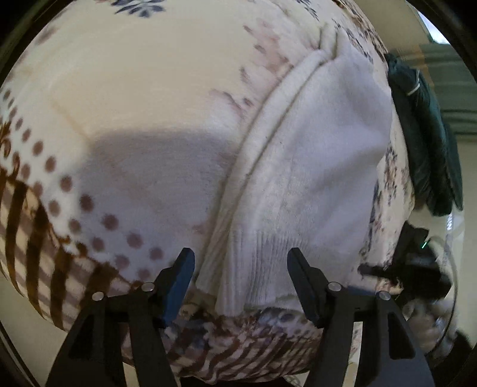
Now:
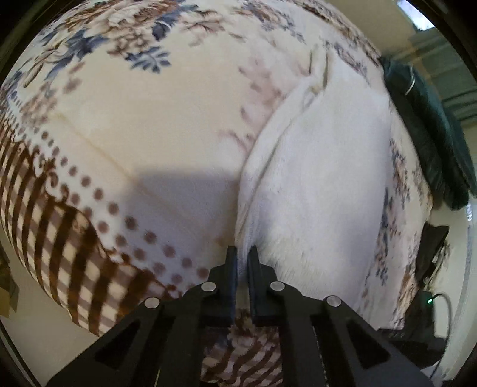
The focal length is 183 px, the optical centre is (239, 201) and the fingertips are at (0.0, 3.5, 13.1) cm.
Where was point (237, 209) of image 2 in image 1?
[225, 189]
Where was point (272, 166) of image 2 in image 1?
[274, 136]
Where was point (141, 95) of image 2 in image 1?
[121, 41]
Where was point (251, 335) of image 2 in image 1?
[230, 334]
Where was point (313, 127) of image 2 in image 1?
[319, 103]
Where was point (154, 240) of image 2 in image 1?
[115, 225]
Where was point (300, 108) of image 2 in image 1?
[308, 79]
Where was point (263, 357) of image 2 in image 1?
[241, 354]
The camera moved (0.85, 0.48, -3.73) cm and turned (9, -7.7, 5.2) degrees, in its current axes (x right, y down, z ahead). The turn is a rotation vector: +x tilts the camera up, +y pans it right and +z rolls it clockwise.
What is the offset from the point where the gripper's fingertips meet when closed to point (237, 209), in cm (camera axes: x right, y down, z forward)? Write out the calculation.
Same point in image 1: (225, 189)
Lens distortion: small
With the camera's turn undone = (225, 189) rotated by (-9, 7.7, -5.2) degrees = (250, 218)
Shift in x = 250 - 237 = 13 px
Pixels from centre = 250 - 239 = 11 px
Depth = (focal length * move right - pixels from centre * move ahead) / shift = (183 * 0.85 - 11 * (-3.73)) / 13 = (155.55 - (-41.03)) / 13 = 196.58 / 13 = 15.1 cm
Right of the camera = (x - centre x) * depth / focal length = (237 - 239) * 15.1 / 183 = -0.2 cm
Down from the camera = (y - centre y) * depth / focal length = (209 - 201) * 15.1 / 183 = 0.7 cm
From the fingertips = (right, down, depth) - fingertips = (-0.2, 0.7, 15.1) - (0.0, 3.5, 13.1) = (-0.2, -2.8, 2.0) cm
Between the fingers? no
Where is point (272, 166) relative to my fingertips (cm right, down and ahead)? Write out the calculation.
Same point in image 1: (274, 136)
Lens distortion: small
With the camera's turn undone = (274, 136) rotated by (-9, 7.7, -5.2) degrees = (293, 161)
Shift in x = 293 - 272 = 21 px
Pixels from centre = 293 - 239 = 54 px
Depth = (focal length * move right - pixels from centre * move ahead) / shift = (183 * 0.85 - 54 * (-3.73)) / 21 = (155.55 - (-201.42)) / 21 = 356.97 / 21 = 17.0 cm
Right of the camera ~ 3.1 cm
Down from the camera ~ -3.4 cm
From the fingertips = (right, down, depth) - fingertips = (3.1, -3.4, 17.0) - (0.0, 3.5, 13.1) = (3.1, -6.9, 3.9) cm
Between the fingers? no
